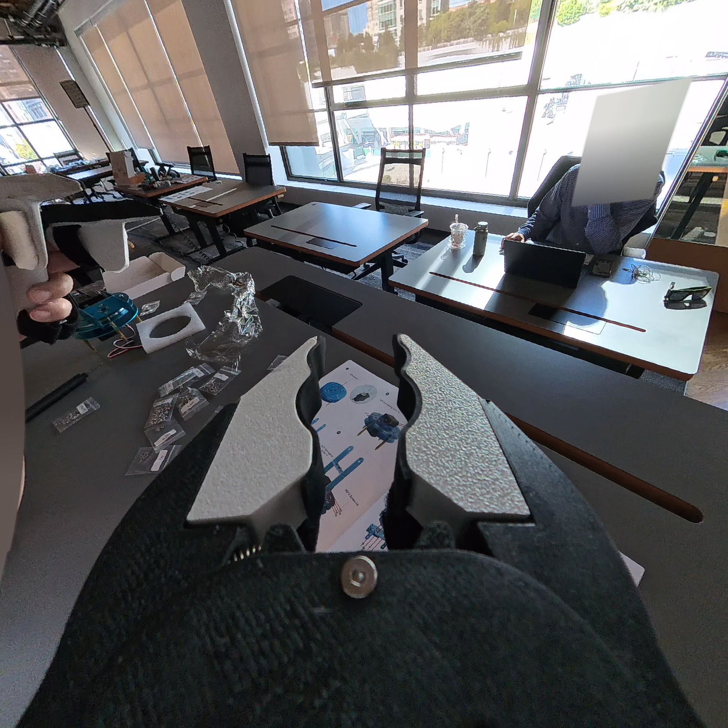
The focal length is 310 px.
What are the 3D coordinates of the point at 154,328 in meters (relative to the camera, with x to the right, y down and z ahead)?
(-0.452, -0.077, 0.659)

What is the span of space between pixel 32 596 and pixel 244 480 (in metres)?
0.45

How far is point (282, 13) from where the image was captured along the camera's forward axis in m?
3.43

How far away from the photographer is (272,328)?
0.61 meters

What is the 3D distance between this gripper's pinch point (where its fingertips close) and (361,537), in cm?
24.9

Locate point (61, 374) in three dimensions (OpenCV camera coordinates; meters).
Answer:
(-0.574, 0.020, 0.579)

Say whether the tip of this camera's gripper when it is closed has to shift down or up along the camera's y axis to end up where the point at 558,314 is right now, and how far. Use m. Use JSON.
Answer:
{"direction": "up", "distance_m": 0.184}

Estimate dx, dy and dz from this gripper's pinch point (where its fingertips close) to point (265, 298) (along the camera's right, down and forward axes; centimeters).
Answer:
(-23.3, -14.3, 57.2)

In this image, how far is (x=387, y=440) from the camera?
1.244 feet

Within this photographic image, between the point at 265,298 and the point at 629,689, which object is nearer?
the point at 629,689

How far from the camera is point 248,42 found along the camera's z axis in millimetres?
3887

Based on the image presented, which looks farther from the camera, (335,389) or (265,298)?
(265,298)

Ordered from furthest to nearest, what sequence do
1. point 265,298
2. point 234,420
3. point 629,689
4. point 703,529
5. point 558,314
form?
1. point 558,314
2. point 265,298
3. point 703,529
4. point 234,420
5. point 629,689

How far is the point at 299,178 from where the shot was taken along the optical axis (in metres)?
4.97

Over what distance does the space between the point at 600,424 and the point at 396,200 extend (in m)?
2.67

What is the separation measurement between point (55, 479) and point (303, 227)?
7.315 feet

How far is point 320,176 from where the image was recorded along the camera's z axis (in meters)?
4.65

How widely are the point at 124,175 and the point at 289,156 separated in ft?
7.45

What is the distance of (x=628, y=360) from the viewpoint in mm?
1039

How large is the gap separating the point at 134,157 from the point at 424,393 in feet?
18.84

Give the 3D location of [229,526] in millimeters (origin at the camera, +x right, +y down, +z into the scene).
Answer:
(-27, 33, 62)

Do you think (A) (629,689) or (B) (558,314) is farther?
(B) (558,314)

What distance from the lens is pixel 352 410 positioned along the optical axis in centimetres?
42.9

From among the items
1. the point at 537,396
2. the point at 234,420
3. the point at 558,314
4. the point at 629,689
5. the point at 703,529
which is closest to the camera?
the point at 629,689

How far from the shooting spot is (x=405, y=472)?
7.2 centimetres

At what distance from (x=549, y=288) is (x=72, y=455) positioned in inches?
63.85

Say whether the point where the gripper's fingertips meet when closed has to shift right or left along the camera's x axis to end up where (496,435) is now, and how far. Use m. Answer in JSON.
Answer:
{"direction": "right", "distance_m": 0.037}
